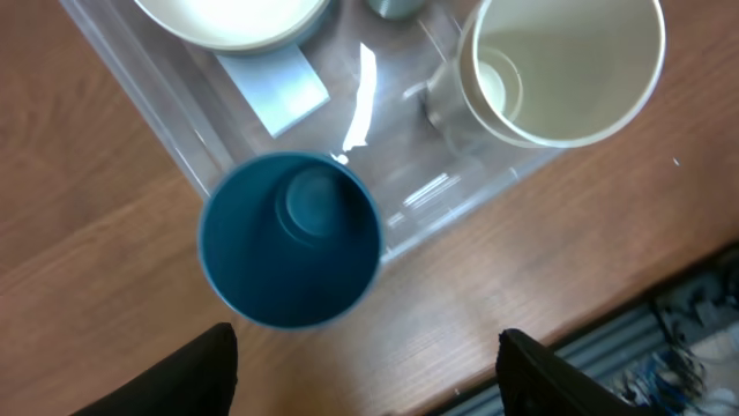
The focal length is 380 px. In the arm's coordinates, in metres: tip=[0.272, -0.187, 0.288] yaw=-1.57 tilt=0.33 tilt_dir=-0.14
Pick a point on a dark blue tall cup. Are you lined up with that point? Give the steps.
Dark blue tall cup: at (291, 235)
Going straight down, the gripper lands at: (356, 210)
Offset right in the picture ≈ -0.063 m
Offset up in the picture ≈ -0.026 m
Picture right, in the arm's axes = (cos(yaw), sin(yaw)) = (cos(-1.57), sin(-1.57)) = (0.001, -1.000)
Picture up, in the arm's axes = (-sin(yaw), cos(yaw)) = (1.000, 0.001)
Move = offset right · picture right + offset up · picture up = -0.063 · (0.001, -1.000) + (-0.026) · (1.000, 0.001) = (-0.026, 0.063) m
New position = tip + move = (0.272, -0.187) + (-0.026, 0.063) = (0.246, -0.124) m
Length of the move = √((-0.026)² + 0.063²) = 0.068 m
Lined up (within 0.02 m)? 0.068 ≥ 0.02, so no
